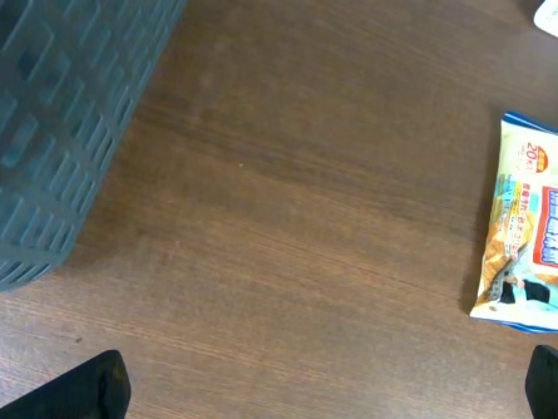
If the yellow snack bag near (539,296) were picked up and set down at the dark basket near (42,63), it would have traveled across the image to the left.
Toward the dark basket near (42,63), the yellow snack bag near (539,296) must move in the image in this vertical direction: up.
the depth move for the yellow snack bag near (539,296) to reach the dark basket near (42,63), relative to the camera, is closer
